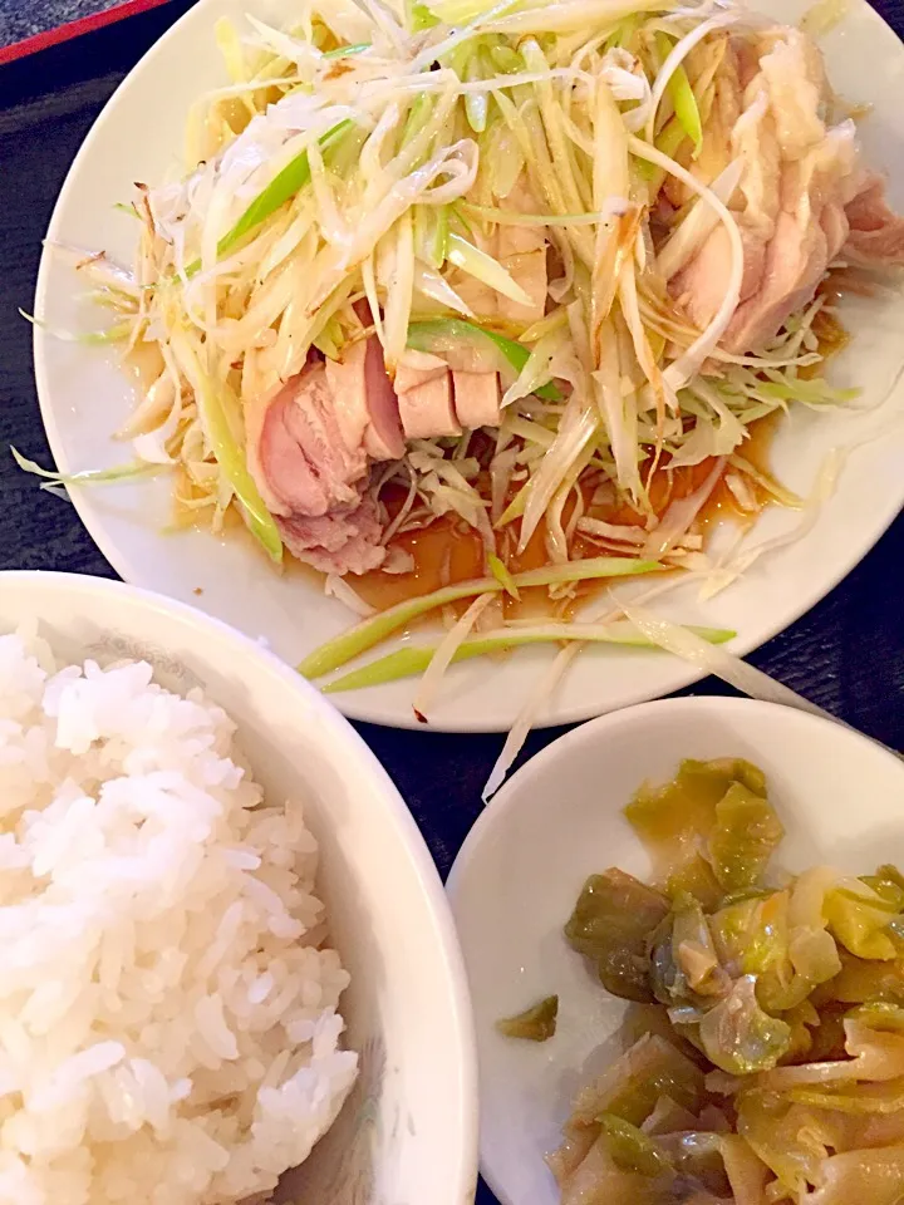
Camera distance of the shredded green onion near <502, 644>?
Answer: 36.0 centimeters
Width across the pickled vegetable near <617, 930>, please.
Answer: 2.2 centimeters
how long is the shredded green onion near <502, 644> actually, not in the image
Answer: 9.3 centimeters
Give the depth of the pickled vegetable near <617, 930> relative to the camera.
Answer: 33.7 centimeters
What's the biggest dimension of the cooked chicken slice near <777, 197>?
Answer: 6.9 centimeters
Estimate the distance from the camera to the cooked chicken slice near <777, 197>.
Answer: 34.2 centimeters
